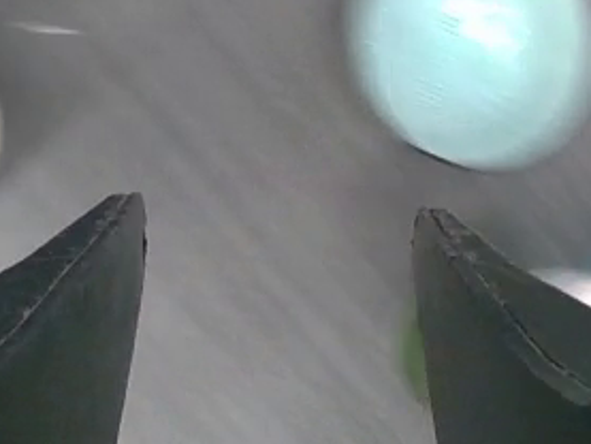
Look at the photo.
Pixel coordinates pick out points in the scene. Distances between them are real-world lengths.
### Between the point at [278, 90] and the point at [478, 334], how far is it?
That's roughly 0.302 metres.

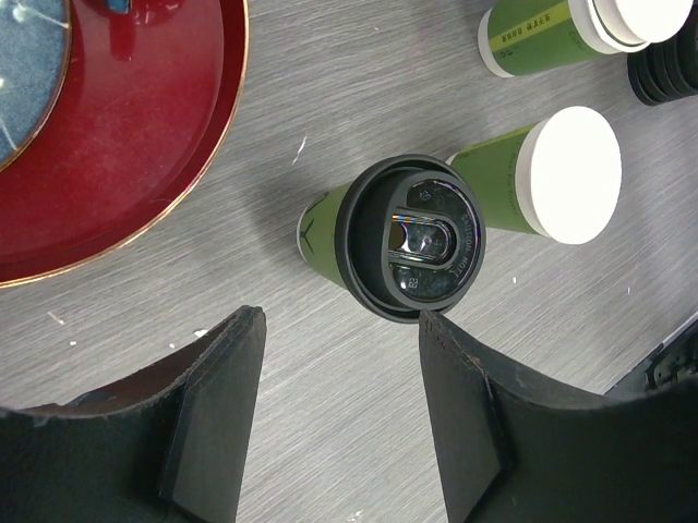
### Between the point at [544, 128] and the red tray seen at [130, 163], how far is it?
That's roughly 0.252 metres.

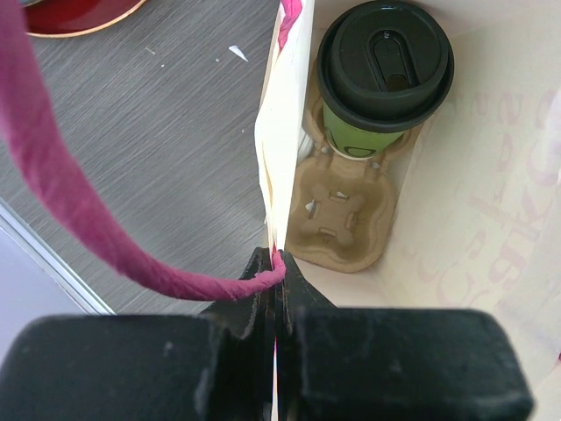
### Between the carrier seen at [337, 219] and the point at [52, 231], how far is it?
That's roughly 0.331 metres.

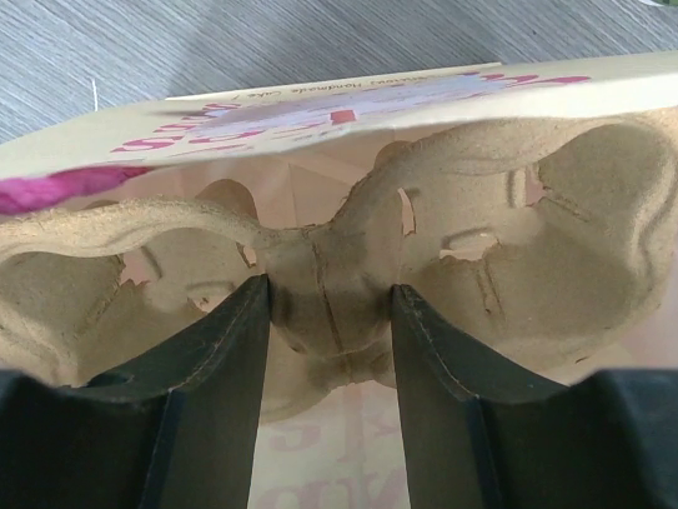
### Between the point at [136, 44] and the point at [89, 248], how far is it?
That's roughly 0.211 metres.

